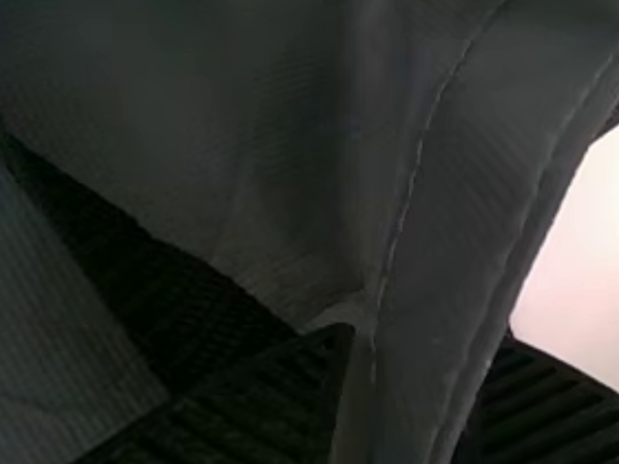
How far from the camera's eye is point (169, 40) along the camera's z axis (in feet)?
0.875

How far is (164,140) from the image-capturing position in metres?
0.265

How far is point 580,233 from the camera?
393 mm

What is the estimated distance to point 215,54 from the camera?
0.271m

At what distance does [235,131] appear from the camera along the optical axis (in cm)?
26.9

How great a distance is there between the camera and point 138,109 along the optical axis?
266 mm

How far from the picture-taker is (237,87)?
0.896 ft

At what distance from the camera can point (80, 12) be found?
0.243m
